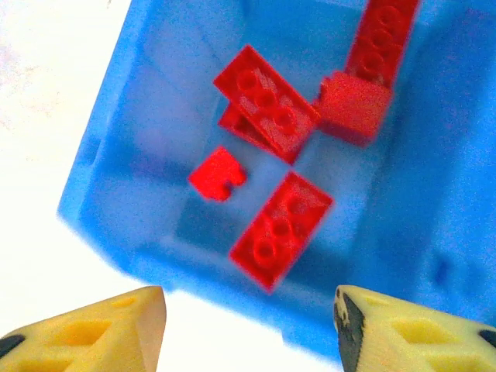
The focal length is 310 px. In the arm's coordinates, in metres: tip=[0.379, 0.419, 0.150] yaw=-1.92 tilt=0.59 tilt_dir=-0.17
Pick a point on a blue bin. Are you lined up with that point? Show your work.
Blue bin: at (408, 232)
Spot straight below the gripper: (266, 264)
Gap right in the picture ≈ 0.062 m
Gap up in the picture ≈ 0.019 m
Picture right, in the arm's axes = (cos(yaw), sin(yaw)) = (cos(-1.92), sin(-1.92)) = (-0.342, -0.940)
Picture up, in the arm's axes = (-sin(yaw), cos(yaw)) = (0.940, -0.342)
Move = gap right × picture right + gap up × picture up = 0.062 × (-0.342, -0.940) + 0.019 × (0.940, -0.342) = (-0.003, -0.065) m
Goal = tip + move = (0.379, 0.419) + (-0.003, -0.065) = (0.376, 0.354) m
Distance to move = √((-0.003)² + (-0.065)²) = 0.065 m
Lined up (within 0.02 m)? 0.065 ≥ 0.02, so no
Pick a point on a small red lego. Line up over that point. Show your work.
Small red lego: at (280, 114)
Spot straight below the gripper: (266, 264)
Gap right in the picture ≈ 0.010 m
Gap up in the picture ≈ 0.088 m
Picture right, in the arm's axes = (cos(yaw), sin(yaw)) = (cos(-1.92), sin(-1.92)) = (-0.342, -0.940)
Picture up, in the arm's axes = (-sin(yaw), cos(yaw)) = (0.940, -0.342)
Move = gap right × picture right + gap up × picture up = 0.010 × (-0.342, -0.940) + 0.088 × (0.940, -0.342) = (0.079, -0.039) m
Goal = tip + move = (0.379, 0.419) + (0.079, -0.039) = (0.458, 0.380) m
Distance to move = √(0.079² + (-0.039)²) = 0.088 m
Lined up before the move (within 0.02 m)? 0.088 ≥ 0.02, so no
